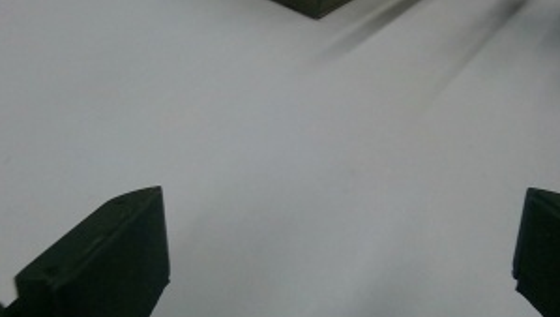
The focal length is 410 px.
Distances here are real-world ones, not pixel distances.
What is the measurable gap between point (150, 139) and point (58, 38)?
122mm

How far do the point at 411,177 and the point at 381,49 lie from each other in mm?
120

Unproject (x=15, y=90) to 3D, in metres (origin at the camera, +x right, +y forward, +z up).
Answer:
(-0.152, 0.246, 0.039)

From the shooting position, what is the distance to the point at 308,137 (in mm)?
227

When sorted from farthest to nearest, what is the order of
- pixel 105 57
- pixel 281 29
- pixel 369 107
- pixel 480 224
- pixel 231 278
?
pixel 281 29
pixel 105 57
pixel 369 107
pixel 480 224
pixel 231 278

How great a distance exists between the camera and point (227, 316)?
0.517 ft

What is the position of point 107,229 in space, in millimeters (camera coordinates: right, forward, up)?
(-32, 77, -13)

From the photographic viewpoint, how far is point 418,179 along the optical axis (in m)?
0.209

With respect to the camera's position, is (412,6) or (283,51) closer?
(283,51)

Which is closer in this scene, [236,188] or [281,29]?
[236,188]

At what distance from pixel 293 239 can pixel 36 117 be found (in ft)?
0.519

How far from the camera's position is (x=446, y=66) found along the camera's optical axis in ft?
0.925

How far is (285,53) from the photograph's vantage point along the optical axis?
284 mm

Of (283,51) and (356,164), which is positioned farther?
(283,51)

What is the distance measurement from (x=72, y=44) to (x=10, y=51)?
36 millimetres

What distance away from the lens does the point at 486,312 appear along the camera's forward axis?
0.160 m

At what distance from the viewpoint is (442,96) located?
25.7cm

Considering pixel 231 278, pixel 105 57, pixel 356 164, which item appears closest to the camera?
pixel 231 278

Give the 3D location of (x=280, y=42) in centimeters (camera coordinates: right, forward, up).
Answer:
(0.1, 29.3, 8.2)

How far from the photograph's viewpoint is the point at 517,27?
1.066 feet

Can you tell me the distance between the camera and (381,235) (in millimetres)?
185

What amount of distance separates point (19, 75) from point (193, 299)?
185 millimetres

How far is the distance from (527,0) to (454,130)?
21.0 cm
